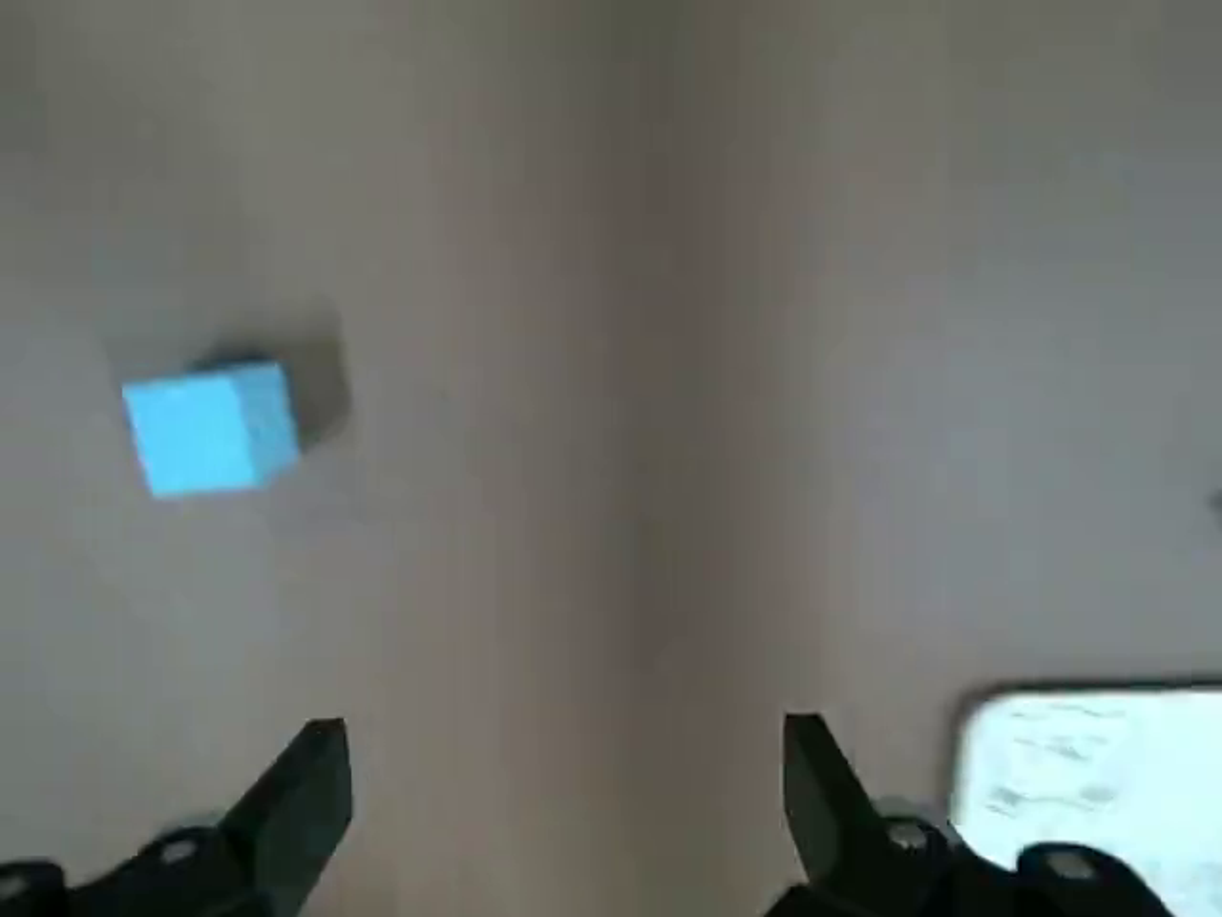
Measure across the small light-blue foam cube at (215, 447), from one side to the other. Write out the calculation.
Real size ≈ 6.0 cm
Opposite edges: (203, 373), (223, 491)
Size in the image = √((223 − 203)² + (491 − 373)²) = 120 px
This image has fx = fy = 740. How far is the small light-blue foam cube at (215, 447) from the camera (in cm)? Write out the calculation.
Distance = focal length × real size / size in the image = 740 × 6.0 / 120 = 37.0 cm
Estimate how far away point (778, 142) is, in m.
0.394
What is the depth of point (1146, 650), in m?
0.476
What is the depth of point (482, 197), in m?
0.400
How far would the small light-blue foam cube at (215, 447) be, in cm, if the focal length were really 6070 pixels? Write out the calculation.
Distance = focal length × real size / size in the image = 6070 × 6.0 / 120 = 303.5 cm
